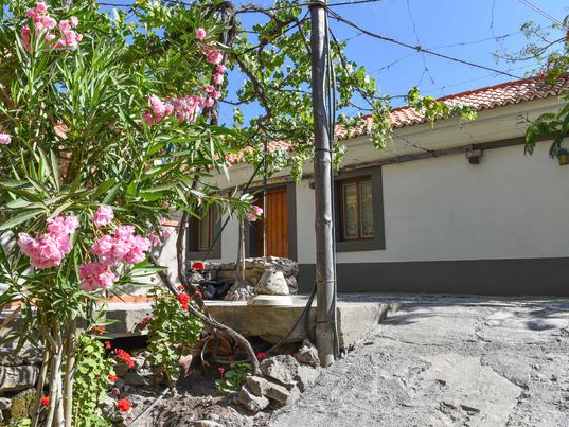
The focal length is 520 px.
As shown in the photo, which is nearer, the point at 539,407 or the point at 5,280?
the point at 5,280

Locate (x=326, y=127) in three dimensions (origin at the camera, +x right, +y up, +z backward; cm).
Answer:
(35, 71, -431)

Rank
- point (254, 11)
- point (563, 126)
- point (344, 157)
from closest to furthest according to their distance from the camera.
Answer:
point (254, 11), point (563, 126), point (344, 157)

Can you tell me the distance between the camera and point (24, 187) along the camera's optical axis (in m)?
2.20

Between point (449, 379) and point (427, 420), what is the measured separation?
0.49 metres

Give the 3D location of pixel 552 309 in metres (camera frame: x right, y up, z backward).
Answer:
(2.52, -0.91, -4.96)

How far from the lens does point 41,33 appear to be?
265 cm

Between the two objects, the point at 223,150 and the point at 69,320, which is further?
the point at 223,150

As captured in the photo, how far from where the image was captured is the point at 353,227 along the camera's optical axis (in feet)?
32.7

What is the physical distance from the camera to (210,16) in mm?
3880

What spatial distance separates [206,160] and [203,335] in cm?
225

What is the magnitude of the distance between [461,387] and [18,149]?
9.65 ft

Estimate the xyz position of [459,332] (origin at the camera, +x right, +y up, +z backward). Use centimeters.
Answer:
(141, -96, -423)

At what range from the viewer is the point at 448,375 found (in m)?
3.49

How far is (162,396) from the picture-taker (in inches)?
152

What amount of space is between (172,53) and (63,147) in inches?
37.8

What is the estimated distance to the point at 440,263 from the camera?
8.71m

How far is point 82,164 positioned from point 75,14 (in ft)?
3.61

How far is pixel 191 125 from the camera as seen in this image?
2855 mm

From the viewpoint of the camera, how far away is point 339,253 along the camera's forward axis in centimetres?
988

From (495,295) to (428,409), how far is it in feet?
17.9

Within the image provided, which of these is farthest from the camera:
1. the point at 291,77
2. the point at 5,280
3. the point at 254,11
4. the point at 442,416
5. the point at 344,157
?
the point at 344,157

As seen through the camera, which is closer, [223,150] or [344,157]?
[223,150]
